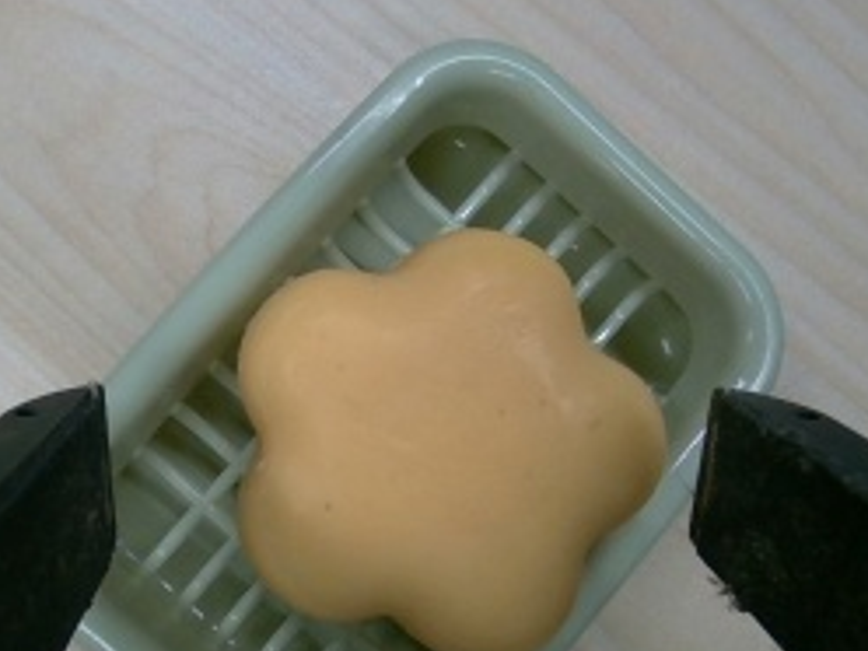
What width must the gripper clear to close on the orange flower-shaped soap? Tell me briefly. Looks like 6.0 cm.
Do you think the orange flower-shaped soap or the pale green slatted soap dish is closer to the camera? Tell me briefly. The orange flower-shaped soap is nearer the lens.
